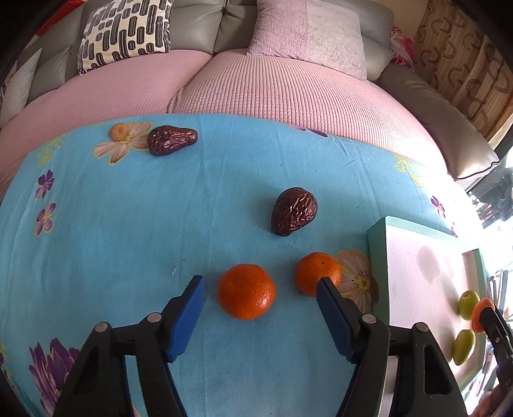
Which way does the blue floral cloth at (107, 227) travel if it's shoved outward, away from the photo's middle, left or right?
left
Does the blue floral cloth at (107, 227) come after or before the image centre in a right-to-left scan?
after
